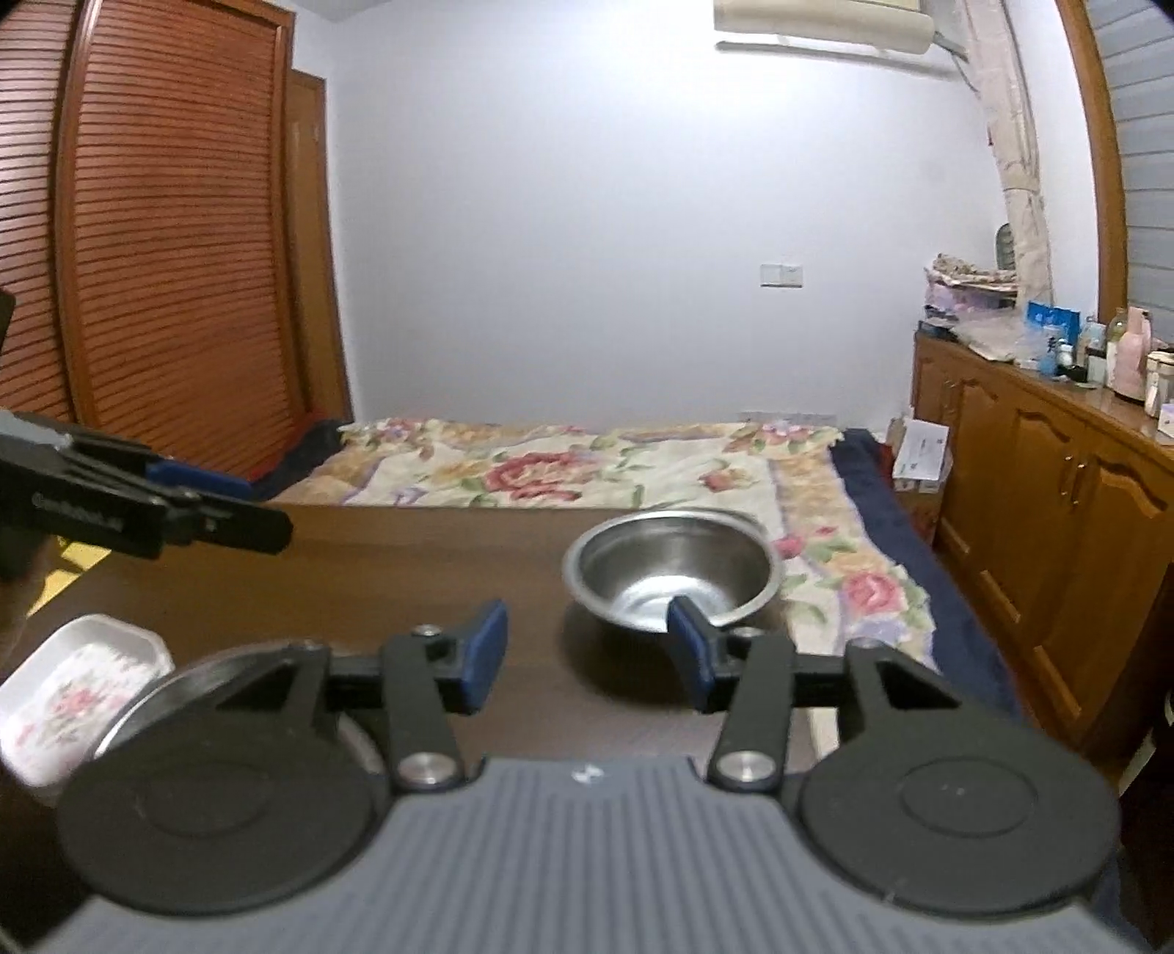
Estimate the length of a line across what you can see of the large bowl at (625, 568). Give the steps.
Actual size ≈ 12.0 cm
Edge pixels: (565, 580), (778, 559)
Size in the image = √((778 − 565)² + (580 − 559)²) = 214 px
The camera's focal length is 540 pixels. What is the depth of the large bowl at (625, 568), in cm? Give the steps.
Distance from the camera = focal length × actual size / size in the image = 540 × 12.0 / 214 = 30.3 cm
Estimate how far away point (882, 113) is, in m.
1.493
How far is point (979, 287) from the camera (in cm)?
143.0
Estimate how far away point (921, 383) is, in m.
1.788
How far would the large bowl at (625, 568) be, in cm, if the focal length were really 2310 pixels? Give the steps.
Distance from the camera = focal length × actual size / size in the image = 2310 × 12.0 / 214 = 129.5 cm
